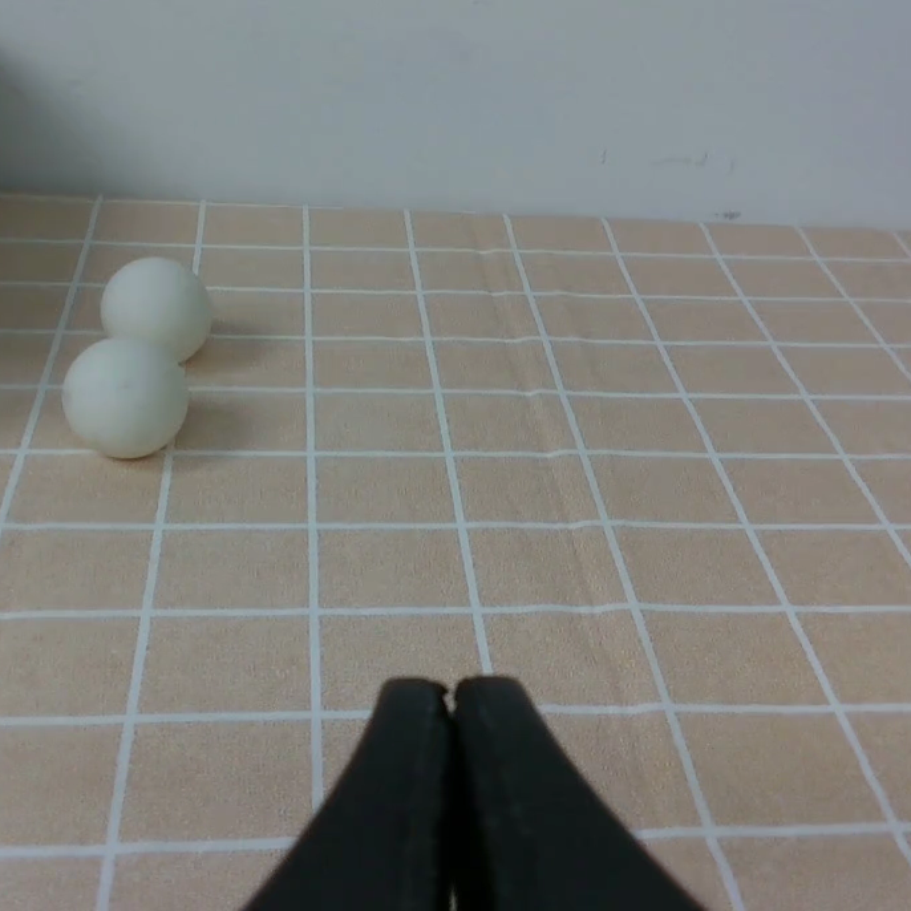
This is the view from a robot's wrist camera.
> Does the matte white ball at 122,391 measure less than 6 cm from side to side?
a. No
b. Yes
b
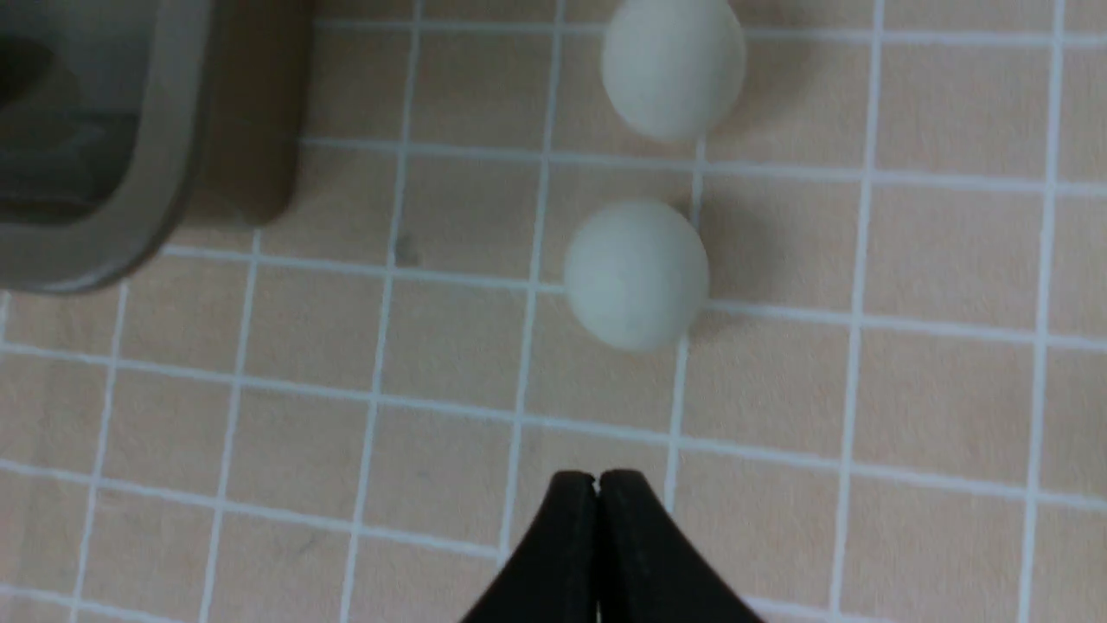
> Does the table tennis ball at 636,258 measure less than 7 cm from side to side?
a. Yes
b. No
a
